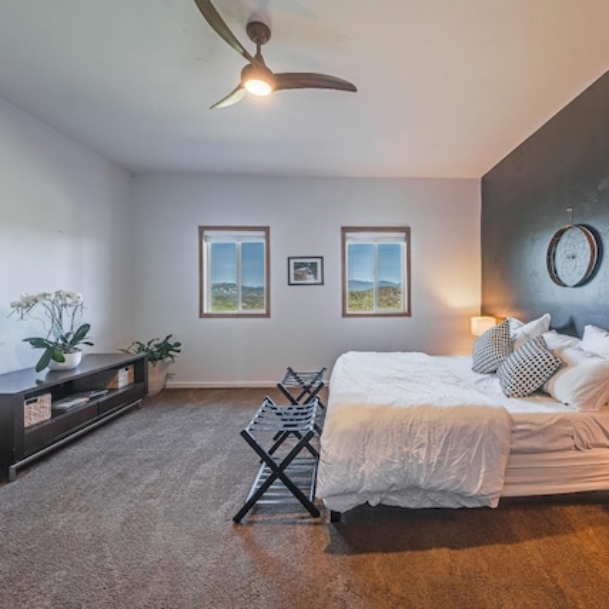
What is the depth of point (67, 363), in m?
3.004
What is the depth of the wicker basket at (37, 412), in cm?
253.5
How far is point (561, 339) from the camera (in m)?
2.699
